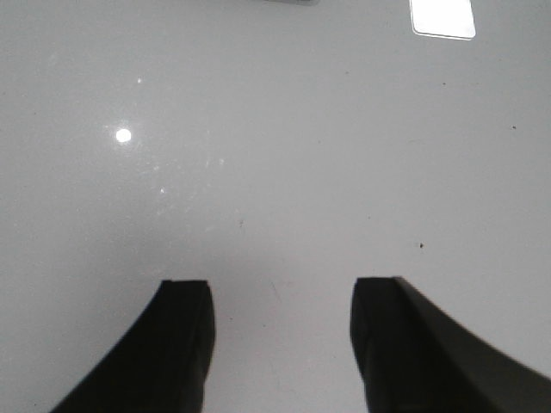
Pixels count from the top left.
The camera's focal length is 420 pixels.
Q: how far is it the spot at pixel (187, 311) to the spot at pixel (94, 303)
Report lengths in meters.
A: Approximately 0.244 meters.
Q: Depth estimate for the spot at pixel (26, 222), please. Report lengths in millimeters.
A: Somewhere near 327 millimeters.
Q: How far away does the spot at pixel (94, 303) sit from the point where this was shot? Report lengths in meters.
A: I'd say 0.309 meters.
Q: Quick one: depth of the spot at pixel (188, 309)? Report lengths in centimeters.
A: 9.8 centimeters.
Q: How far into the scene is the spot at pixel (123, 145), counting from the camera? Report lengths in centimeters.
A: Roughly 36.0 centimeters from the viewpoint.
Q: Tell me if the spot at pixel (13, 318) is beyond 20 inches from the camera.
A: No
